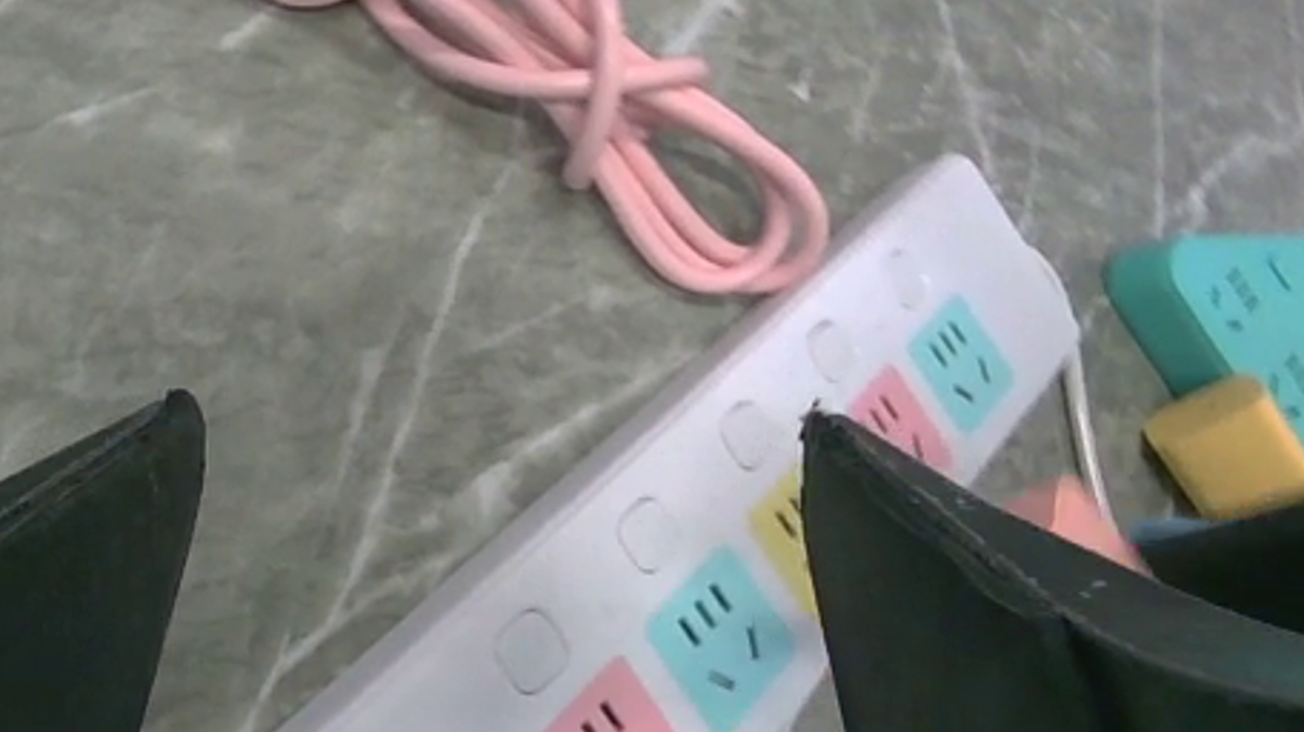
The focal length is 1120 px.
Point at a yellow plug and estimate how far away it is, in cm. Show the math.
Pixel: (1228, 447)
Edge pixels: (1182, 488), (1285, 421)
Size in pixels = sqrt((1285 - 1182)^2 + (488 - 421)^2) = 123 px
Actual size: about 4.2 cm
Distance = focal length * actual size / size in pixels = 1120 * 4.2 / 123 = 38.2 cm
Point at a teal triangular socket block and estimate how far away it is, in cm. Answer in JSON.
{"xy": [1299, 313], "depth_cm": 43.4}
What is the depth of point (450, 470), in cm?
27.9
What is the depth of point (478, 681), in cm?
23.5
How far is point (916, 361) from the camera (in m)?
0.33
